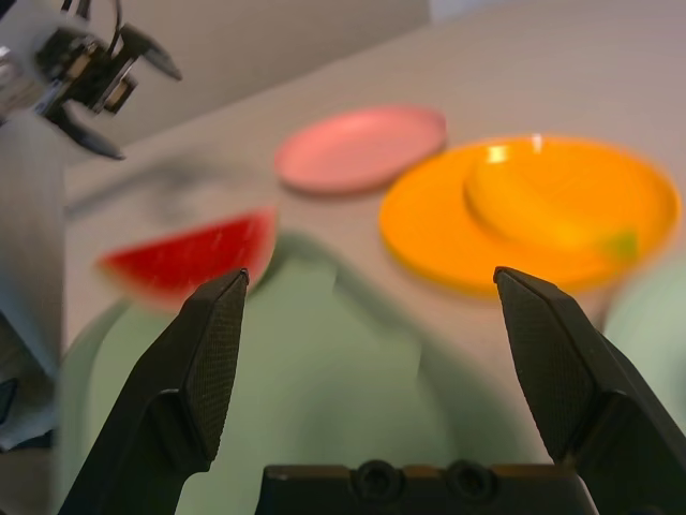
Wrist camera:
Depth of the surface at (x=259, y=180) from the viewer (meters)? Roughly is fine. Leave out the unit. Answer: 0.51
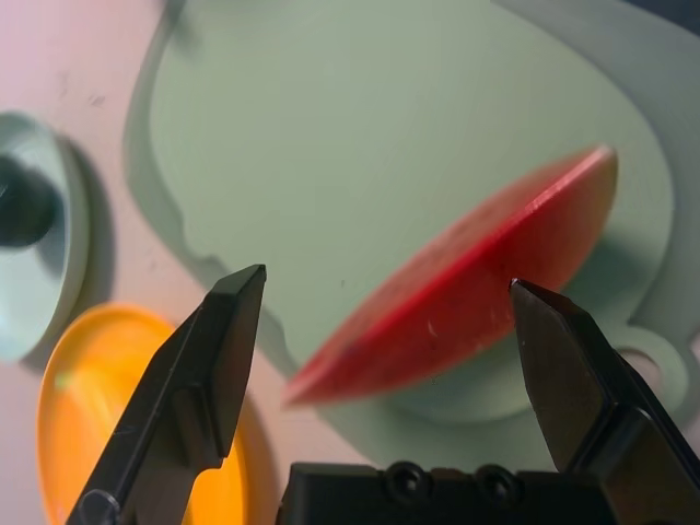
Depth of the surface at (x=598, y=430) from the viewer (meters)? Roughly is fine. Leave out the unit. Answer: 0.08
